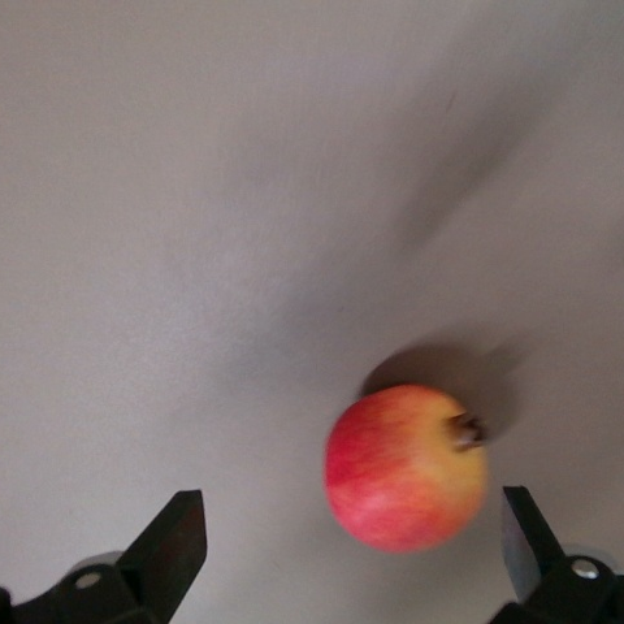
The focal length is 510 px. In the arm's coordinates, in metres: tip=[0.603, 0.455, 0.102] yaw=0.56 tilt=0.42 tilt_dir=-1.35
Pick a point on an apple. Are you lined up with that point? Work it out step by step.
Apple: pixel (404, 464)
Where the gripper would land: (392, 336)
Offset right in the image ≈ 0.012 m
Offset up in the image ≈ -0.031 m
Image right, in the arm's axes = (cos(yaw), sin(yaw)) = (cos(0.56), sin(0.56)) = (0.847, 0.531)
Image up, in the arm's axes = (-sin(yaw), cos(yaw)) = (-0.531, 0.847)
Move = offset right × image right + offset up × image up = 0.012 × (0.847, 0.531) + (-0.031) × (-0.531, 0.847) = (0.027, -0.020) m
Target = tip + move = (0.603, 0.455) + (0.027, -0.020) = (0.630, 0.435) m
Distance to move = √(0.027² + (-0.020)²) = 0.034 m
Lined up (within 0.02 m)? 0.034 ≥ 0.02, so no
